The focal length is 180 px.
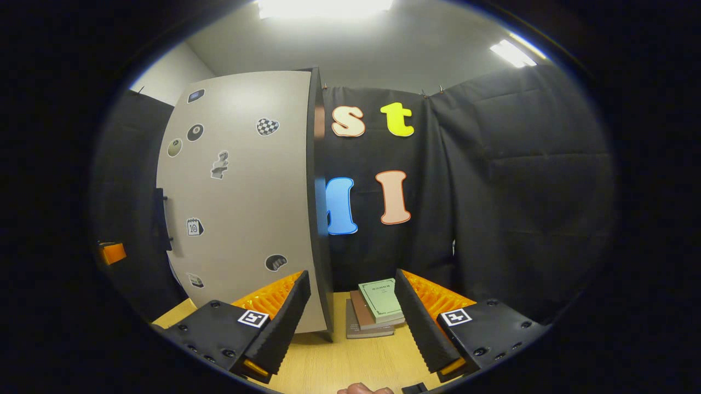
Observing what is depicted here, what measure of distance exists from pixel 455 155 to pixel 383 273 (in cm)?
85.7

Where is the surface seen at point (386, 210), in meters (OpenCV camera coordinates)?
(0.187, 0.059, 0.908)

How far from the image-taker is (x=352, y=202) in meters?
0.878

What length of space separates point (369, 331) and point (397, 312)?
0.133 m

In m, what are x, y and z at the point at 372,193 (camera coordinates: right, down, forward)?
(0.108, -0.045, 0.902)

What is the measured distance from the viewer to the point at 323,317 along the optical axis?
35.9cm

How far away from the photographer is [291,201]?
32.0 cm

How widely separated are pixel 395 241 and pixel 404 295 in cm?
84.7

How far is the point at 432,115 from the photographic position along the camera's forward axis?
94.2cm

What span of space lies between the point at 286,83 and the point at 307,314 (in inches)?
25.26

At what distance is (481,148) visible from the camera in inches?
26.31

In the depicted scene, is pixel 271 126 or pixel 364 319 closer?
pixel 271 126

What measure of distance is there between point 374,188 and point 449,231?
0.498 m

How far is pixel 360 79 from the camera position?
0.938 m

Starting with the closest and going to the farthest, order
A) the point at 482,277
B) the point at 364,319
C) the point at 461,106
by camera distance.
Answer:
the point at 364,319 < the point at 482,277 < the point at 461,106

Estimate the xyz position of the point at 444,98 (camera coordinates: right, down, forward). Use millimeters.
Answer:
(601, -751, 830)

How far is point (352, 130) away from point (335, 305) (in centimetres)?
100.4

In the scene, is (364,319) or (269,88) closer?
(269,88)

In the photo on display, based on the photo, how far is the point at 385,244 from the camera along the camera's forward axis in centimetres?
90.8

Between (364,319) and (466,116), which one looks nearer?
(364,319)

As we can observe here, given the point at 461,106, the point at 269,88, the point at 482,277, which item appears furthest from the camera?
the point at 461,106

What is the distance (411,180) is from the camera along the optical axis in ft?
3.075

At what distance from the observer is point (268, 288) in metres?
0.108
